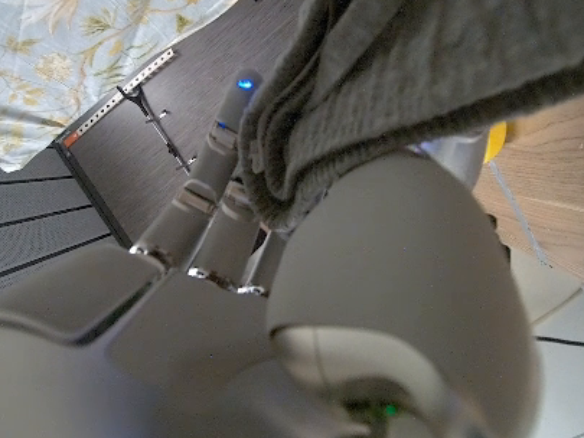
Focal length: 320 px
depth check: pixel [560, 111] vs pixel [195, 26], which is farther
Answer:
Pixel [195, 26].
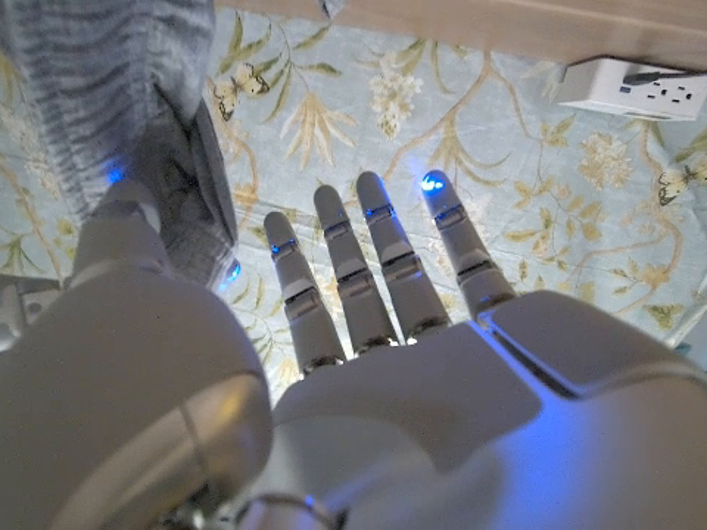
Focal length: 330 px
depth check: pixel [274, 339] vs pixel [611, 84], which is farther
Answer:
Pixel [274, 339].
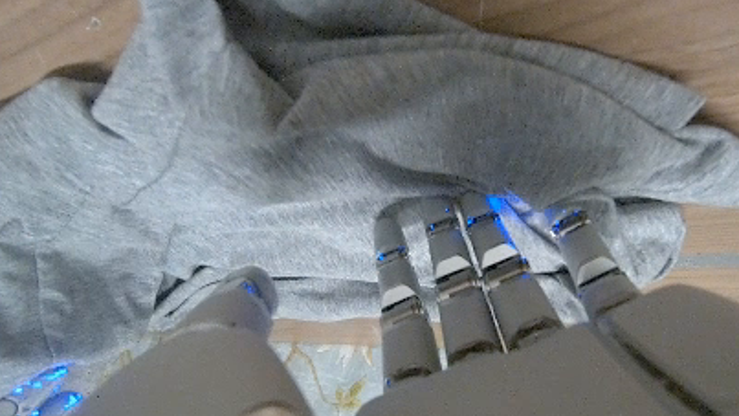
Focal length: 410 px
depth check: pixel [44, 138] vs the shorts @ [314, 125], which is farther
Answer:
Pixel [44, 138].
